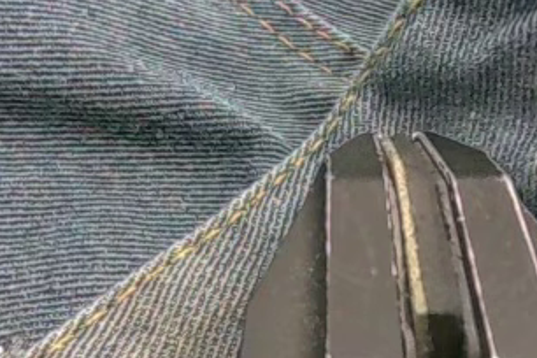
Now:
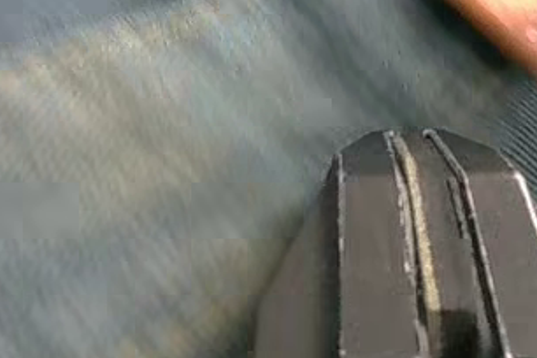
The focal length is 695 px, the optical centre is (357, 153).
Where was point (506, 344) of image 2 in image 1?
on the gripper
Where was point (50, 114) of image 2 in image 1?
out of view
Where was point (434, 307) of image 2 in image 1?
on the gripper
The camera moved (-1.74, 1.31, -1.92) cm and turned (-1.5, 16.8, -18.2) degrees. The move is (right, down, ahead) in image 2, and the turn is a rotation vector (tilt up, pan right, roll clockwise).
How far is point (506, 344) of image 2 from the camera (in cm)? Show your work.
Match in image 1: it moves with the camera, so can't triangulate
Depth by eye ≈ 5.9 cm
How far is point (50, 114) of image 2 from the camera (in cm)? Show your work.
Match in image 1: out of view, so can't triangulate
Depth by eye ≈ 8.4 cm
